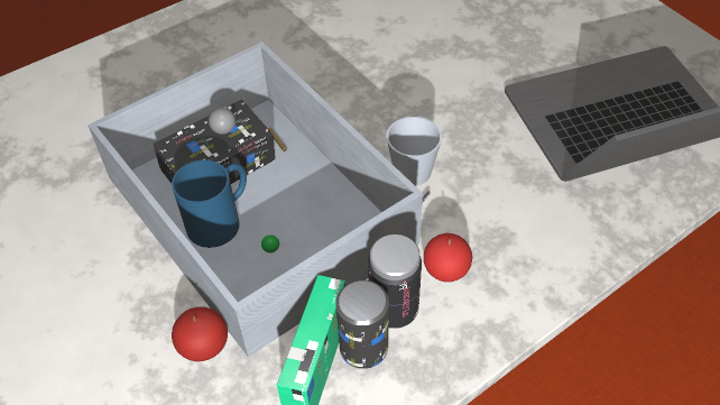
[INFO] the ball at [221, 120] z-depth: 1.23 metres
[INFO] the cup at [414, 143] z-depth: 1.29 metres
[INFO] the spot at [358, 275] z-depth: 1.15 metres
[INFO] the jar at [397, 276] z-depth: 1.01 metres
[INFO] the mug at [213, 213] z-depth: 1.15 metres
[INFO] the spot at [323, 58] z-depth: 1.47 metres
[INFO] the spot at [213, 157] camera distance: 1.23 metres
